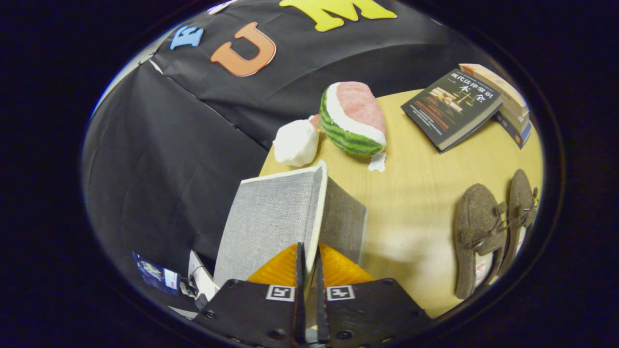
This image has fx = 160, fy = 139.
Between point 413,102 and the plush watermelon slice near 353,118, the distance is 0.194 m.
The plush watermelon slice near 353,118 is at a depth of 0.297 m.
Depth comparison of the wooden table near 416,193 and point 413,102: the farther is point 413,102.
The z-distance from the camera to point 379,156 is 0.337 m.
